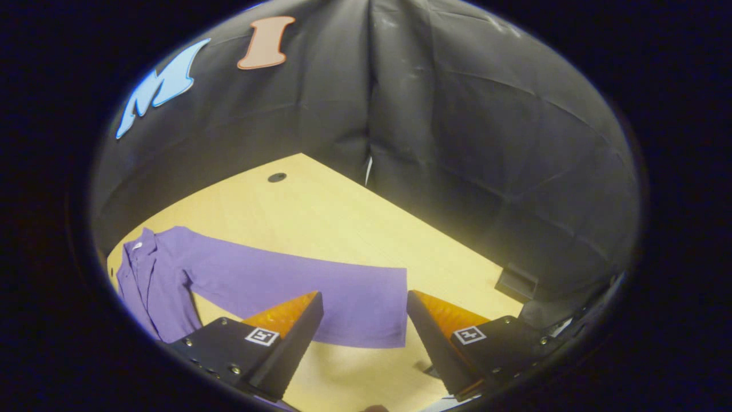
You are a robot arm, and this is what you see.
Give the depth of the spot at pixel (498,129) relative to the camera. about 31.8 centimeters
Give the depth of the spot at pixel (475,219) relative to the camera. about 47.7 centimeters
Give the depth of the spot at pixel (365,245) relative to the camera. about 26.8 centimeters
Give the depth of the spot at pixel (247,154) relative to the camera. about 46.5 centimeters
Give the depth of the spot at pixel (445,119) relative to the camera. about 40.5 centimeters
